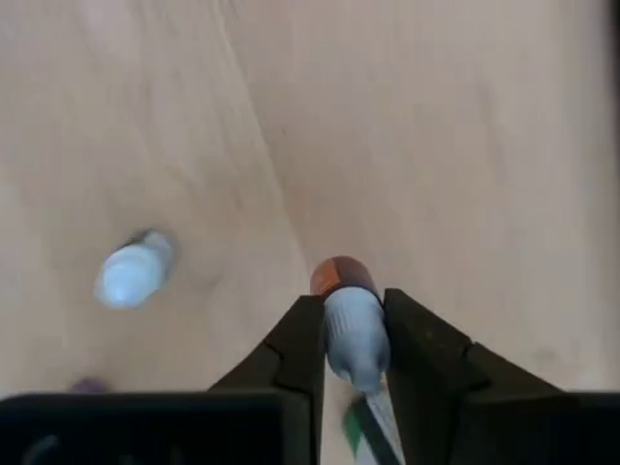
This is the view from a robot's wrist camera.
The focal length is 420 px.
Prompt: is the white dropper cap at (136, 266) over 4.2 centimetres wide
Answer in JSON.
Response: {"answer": false}

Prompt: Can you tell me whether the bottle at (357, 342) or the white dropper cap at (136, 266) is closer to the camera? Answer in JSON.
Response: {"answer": "bottle"}

